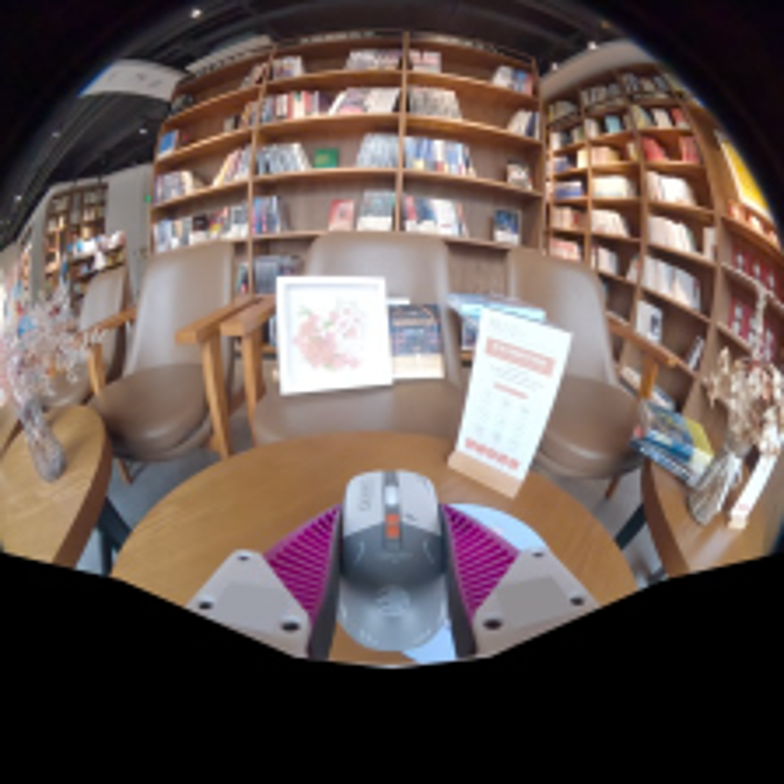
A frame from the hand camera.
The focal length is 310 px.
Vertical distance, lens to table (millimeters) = 283
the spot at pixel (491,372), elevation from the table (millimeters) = 144
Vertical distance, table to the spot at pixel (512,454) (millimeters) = 51
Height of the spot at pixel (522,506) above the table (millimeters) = 0
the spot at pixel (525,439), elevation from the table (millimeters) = 79
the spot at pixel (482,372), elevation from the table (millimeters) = 141
